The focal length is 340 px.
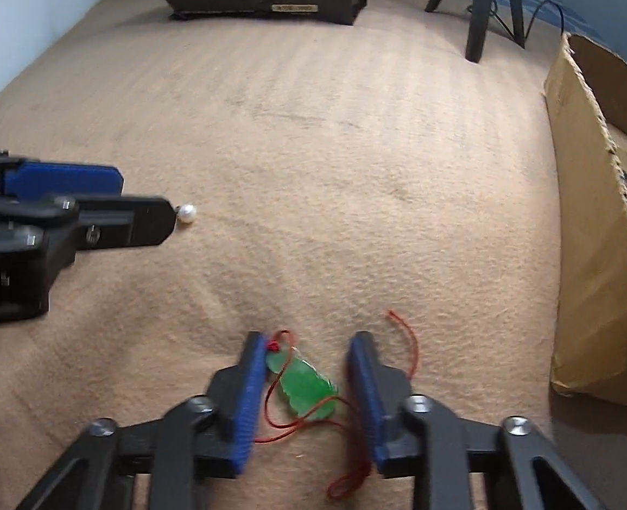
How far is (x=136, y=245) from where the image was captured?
110mm

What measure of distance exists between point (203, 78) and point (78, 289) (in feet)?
0.585

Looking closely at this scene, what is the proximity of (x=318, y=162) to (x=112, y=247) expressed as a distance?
11.2cm

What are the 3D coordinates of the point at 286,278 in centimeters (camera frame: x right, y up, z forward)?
(-1.1, -1.0, 14.0)

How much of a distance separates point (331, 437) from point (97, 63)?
1.318 ft

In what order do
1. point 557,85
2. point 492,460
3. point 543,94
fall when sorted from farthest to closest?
1. point 543,94
2. point 557,85
3. point 492,460

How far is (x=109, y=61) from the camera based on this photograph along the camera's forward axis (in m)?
0.266

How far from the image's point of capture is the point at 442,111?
19.5 cm

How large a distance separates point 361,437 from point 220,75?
0.250 metres

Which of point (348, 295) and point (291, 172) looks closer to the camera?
point (348, 295)

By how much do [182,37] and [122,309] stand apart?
28.9cm

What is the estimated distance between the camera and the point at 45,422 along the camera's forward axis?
4.23 inches

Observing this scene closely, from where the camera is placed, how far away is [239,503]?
9.7cm

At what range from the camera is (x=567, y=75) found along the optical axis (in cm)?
13.7

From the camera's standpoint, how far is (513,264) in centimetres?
13.9

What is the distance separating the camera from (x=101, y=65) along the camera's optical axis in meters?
0.263

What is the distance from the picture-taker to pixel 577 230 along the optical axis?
120 mm

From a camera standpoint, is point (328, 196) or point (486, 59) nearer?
point (328, 196)

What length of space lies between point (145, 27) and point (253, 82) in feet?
0.809

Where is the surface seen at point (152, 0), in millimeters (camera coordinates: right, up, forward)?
(-253, 403, 368)

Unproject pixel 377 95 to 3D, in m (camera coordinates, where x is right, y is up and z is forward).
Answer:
(0.043, 0.106, 0.202)

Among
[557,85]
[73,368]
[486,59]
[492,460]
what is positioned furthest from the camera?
[486,59]

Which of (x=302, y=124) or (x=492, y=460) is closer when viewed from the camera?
(x=492, y=460)
